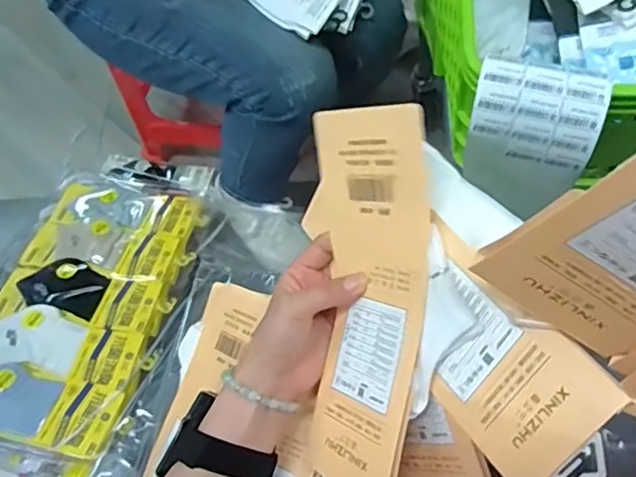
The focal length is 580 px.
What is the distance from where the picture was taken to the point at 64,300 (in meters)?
0.913

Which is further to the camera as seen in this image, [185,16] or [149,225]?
[149,225]

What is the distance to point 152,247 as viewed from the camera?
95.6 cm

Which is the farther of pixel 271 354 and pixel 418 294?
pixel 271 354

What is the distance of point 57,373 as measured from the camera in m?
0.839

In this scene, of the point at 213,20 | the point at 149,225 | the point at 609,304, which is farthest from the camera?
the point at 149,225

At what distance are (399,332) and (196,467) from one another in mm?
164

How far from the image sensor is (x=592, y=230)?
211mm

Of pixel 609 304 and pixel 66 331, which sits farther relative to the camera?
pixel 66 331

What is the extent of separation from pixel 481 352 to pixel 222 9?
23.56 inches

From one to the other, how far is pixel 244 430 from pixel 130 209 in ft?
2.232

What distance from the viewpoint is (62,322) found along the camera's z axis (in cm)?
88.5

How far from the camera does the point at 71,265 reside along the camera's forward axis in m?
0.946

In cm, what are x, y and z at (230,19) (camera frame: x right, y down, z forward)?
(-10.7, -27.4, 77.1)

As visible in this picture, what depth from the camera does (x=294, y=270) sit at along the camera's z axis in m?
0.425

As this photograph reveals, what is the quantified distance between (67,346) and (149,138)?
47.4 cm

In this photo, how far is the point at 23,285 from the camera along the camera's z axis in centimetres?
92.4

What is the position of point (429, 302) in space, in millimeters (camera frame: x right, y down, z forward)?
(68, 39, 341)

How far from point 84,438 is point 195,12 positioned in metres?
0.563

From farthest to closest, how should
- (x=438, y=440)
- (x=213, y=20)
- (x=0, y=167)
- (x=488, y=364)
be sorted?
1. (x=0, y=167)
2. (x=213, y=20)
3. (x=438, y=440)
4. (x=488, y=364)

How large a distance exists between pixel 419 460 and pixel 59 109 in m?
1.459

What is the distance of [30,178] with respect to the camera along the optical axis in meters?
1.509

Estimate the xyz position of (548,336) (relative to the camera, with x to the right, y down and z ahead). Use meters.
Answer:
(0.125, 0.053, 0.298)
